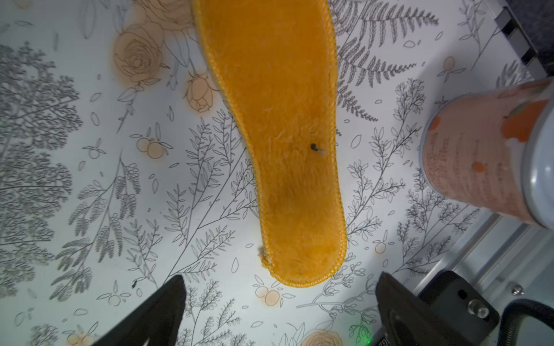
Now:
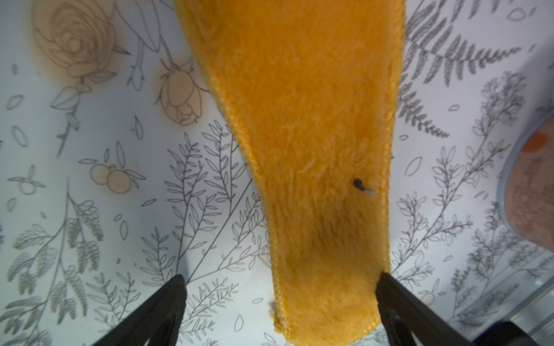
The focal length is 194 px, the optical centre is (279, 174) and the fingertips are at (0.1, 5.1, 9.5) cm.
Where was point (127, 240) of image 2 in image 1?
[157, 194]
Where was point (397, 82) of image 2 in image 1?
[335, 84]
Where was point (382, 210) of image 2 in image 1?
[332, 166]
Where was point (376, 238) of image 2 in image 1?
[329, 186]
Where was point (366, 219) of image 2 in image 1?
[321, 172]
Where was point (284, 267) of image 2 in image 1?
[267, 209]
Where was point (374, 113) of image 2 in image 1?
[321, 102]
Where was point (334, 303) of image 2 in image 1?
[305, 242]
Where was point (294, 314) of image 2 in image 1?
[276, 250]
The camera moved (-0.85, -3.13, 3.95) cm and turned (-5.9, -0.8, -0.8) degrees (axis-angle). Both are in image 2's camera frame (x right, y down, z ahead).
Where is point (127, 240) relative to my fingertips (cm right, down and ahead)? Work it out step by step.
Same point in image 1: (157, 194)
Lens distortion: small
With the camera's turn undone = (157, 194) rotated by (5.9, 0.8, 0.8) degrees = (161, 172)
Parallax in y = 172 − 240 = -68 px
Pixels from centre = 172 − 174 = -2 px
Depth = (focal length × move down − pixels from centre × move ahead) ÷ parallax = (194 × (-3.13) − (-2) × 3.95) ÷ (-68) = (-607.22 − (-7.9)) ÷ (-68) = -599.32 ÷ (-68) = 8.8 cm
Right of the camera ≈ -6.9 cm
Down from the camera ≈ 2.8 cm
From the fingertips = (right, down, depth) − fingertips = (-6.9, 2.8, 8.8) − (0.1, 5.1, 9.5) = (-7.0, -2.3, -0.7) cm
Between the fingers? no
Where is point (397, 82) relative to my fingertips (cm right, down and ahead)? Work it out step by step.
Same point in image 1: (335, 84)
Lens distortion: small
With the camera's turn undone = (335, 84) rotated by (5.9, 0.8, 0.8) degrees = (343, 59)
Parallax in x = 343 − 397 = -54 px
Pixels from centre = 343 − 279 = 64 px
Depth = (focal length × move right − pixels from centre × move ahead) ÷ parallax = (194 × (-0.85) − 64 × 3.95) ÷ (-54) = (-164.9 − 252.8) ÷ (-54) = -417.7 ÷ (-54) = 7.7 cm
Right of the camera ≈ 4.7 cm
Down from the camera ≈ -3.4 cm
From the fingertips = (right, down, depth) − fingertips = (4.7, -3.4, 7.7) − (0.1, 5.1, 9.5) = (4.6, -8.5, -1.8) cm
Between the fingers? no
